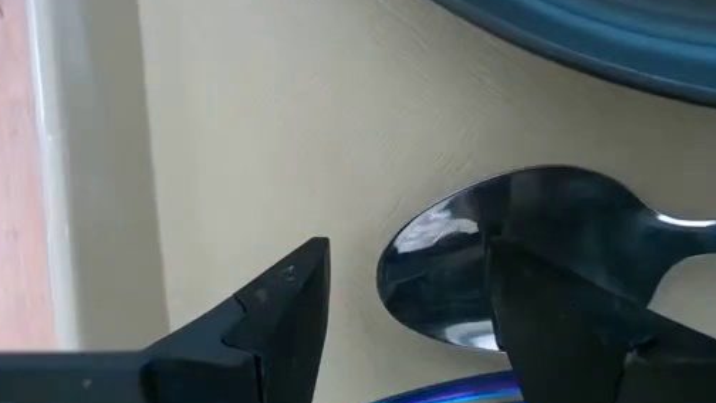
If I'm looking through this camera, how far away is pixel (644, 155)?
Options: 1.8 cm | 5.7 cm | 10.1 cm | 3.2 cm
10.1 cm
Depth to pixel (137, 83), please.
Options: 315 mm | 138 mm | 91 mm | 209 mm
138 mm
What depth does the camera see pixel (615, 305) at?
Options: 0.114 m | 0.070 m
0.070 m
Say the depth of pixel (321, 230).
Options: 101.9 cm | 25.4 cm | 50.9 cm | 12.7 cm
12.7 cm
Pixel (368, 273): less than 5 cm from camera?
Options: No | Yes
No
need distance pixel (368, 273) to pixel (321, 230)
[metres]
0.017 m
